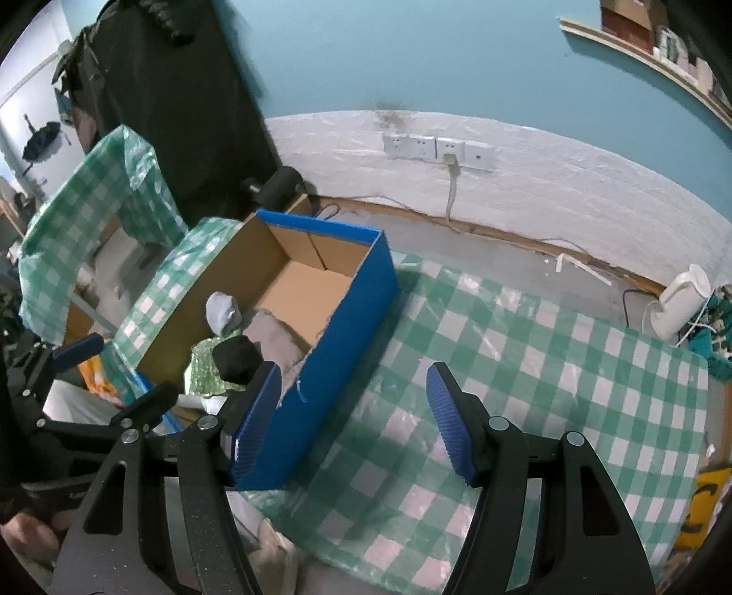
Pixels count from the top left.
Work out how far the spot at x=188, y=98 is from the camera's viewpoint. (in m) 0.619 metres
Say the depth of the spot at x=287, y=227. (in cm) 40.2 centimetres
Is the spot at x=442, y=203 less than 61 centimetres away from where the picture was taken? no
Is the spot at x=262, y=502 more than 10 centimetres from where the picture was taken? yes
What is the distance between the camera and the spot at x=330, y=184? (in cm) 108.9 centimetres
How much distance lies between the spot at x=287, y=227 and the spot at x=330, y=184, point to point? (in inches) 30.4 inches
